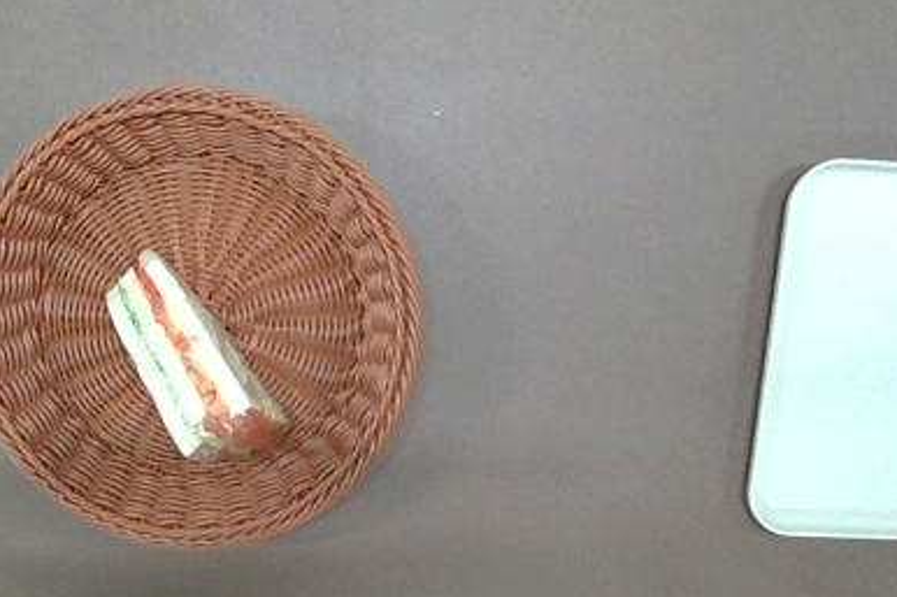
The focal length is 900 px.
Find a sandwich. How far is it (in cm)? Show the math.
Position in the image: (196, 361)
Opposite edges: (148, 392), (227, 335)
Size in pixels = √((227 − 148)² + (392 − 335)²) = 97 px
Physical size ≈ 5.9 cm
Distance = focal length × physical size / size in pixels = 900 × 5.9 / 97 = 54.7 cm
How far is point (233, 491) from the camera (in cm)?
62.2
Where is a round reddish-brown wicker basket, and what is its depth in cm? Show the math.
Position in the image: (56, 191)
Opposite edges: (189, 87), (189, 544)
Size in pixels = 544 − 87 = 457 px
Physical size ≈ 29.0 cm
Distance = focal length × physical size / size in pixels = 900 × 29.0 / 457 = 57.1 cm
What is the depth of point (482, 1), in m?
0.591
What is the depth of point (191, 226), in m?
0.601
